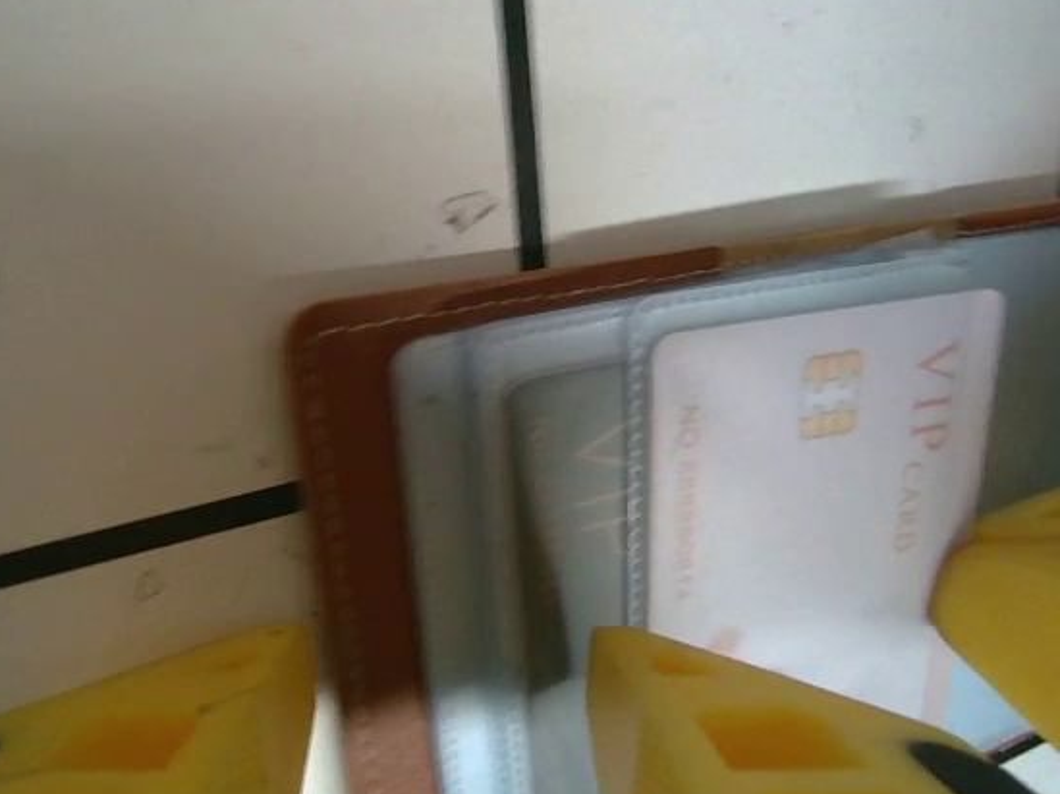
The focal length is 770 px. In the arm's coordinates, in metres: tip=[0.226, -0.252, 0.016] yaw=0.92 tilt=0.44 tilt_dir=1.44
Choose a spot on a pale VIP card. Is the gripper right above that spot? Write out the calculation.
Pale VIP card: pixel (817, 447)
Going straight down, the gripper lands at: (445, 655)
Error right in the picture ≈ 0.051 m
Error up in the picture ≈ 0.022 m
Picture right, in the arm's axes = (cos(yaw), sin(yaw)) = (cos(0.92), sin(0.92)) = (0.606, 0.796)
Picture up, in the arm's axes = (-sin(yaw), cos(yaw)) = (-0.796, 0.606)
Move = error right × picture right + error up × picture up = 0.051 × (0.606, 0.796) + 0.022 × (-0.796, 0.606) = (0.013, 0.054) m
Goal = tip + move = (0.226, -0.252) + (0.013, 0.054) = (0.239, -0.198) m
Distance to move = √(0.013² + 0.054²) = 0.056 m
Lined up (within 0.02 m)? 0.056 ≥ 0.02, so no
